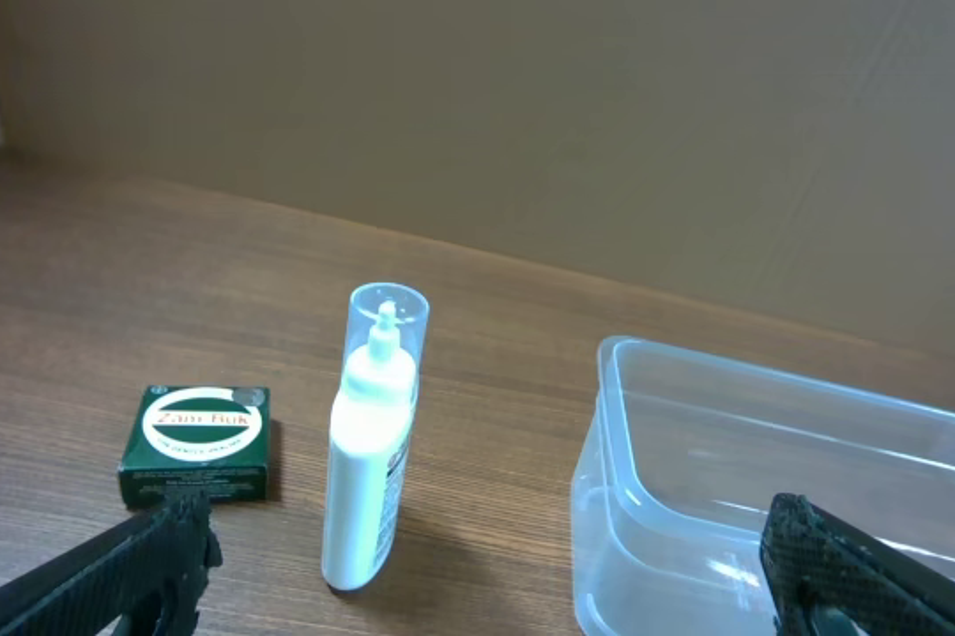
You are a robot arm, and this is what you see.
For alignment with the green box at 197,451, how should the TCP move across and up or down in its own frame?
5.5 inches to the left / 4.2 inches down
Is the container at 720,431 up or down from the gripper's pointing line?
down
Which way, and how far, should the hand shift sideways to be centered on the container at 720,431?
5.2 inches to the right
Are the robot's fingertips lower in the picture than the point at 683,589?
no
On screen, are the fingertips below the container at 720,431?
yes
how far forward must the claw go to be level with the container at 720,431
7.7 inches
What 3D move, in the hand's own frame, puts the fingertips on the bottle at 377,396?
1.6 inches to the left / 1.8 inches down / 4.2 inches forward
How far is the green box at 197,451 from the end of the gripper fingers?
9.0 inches
